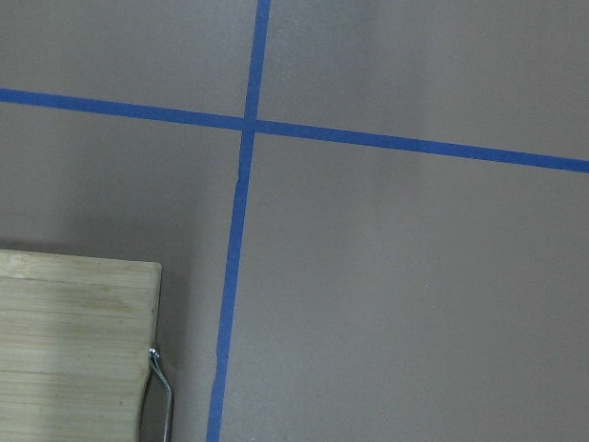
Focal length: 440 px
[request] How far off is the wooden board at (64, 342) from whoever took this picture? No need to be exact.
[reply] 32 cm.
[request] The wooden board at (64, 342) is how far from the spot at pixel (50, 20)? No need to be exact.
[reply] 25 cm.
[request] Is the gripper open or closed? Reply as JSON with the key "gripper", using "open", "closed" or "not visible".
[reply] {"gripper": "not visible"}
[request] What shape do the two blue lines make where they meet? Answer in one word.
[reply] Cross
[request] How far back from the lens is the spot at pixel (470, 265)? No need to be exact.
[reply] 37 cm.
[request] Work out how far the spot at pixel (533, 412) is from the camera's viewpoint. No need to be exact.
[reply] 37 cm.
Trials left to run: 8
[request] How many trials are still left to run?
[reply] There are 8 trials left to run.
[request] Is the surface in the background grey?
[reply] Yes, it's grey.
